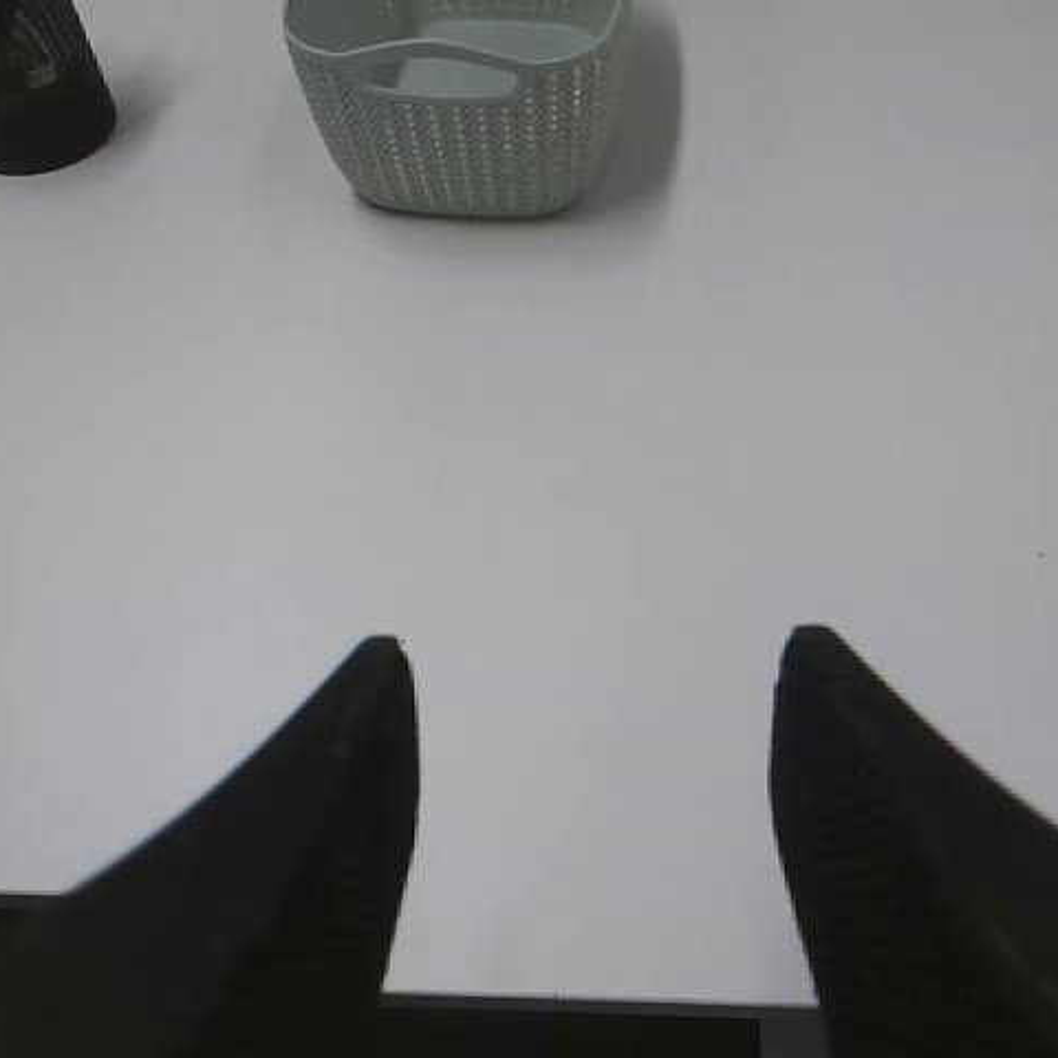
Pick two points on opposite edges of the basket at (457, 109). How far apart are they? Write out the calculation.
True size ≈ 13.7 cm
Edge pixels: (311, 108), (618, 108)
Apparent size = 618 - 311 = 307 px
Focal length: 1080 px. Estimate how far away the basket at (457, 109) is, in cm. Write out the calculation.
Depth = focal length × true size / apparent size = 1080 × 13.7 / 307 = 48.2 cm
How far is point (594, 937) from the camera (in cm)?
31.7
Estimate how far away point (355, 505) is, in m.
0.415
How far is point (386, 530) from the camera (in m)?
0.407
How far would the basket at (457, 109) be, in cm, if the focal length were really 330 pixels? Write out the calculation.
Depth = focal length × true size / apparent size = 330 × 13.7 / 307 = 14.7 cm
